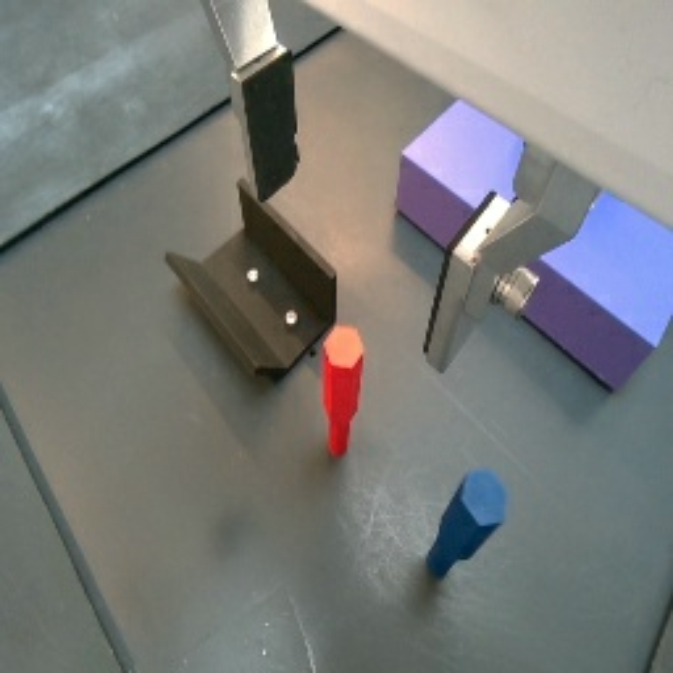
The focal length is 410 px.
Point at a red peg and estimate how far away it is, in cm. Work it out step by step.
Location: (343, 393)
Edge pixels: (324, 390), (358, 390)
Apparent size = 358 - 324 = 34 px
Physical size ≈ 2.0 cm
Distance from the camera = focal length * physical size / apparent size = 410 * 2.0 / 34 = 24.1 cm
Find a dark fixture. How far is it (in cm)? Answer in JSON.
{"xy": [258, 298], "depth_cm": 36.4}
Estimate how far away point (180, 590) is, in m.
0.268
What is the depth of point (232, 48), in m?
0.134
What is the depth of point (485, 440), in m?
0.315
